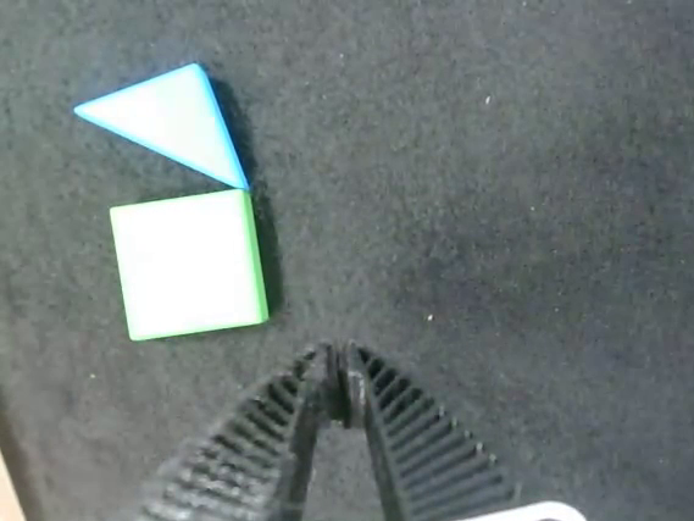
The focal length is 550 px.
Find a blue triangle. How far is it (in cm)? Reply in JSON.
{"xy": [166, 112], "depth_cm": 14.1}
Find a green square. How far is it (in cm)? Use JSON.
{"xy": [187, 262], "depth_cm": 14.3}
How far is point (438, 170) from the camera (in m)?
0.147
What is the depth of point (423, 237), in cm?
14.8
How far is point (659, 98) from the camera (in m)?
0.144
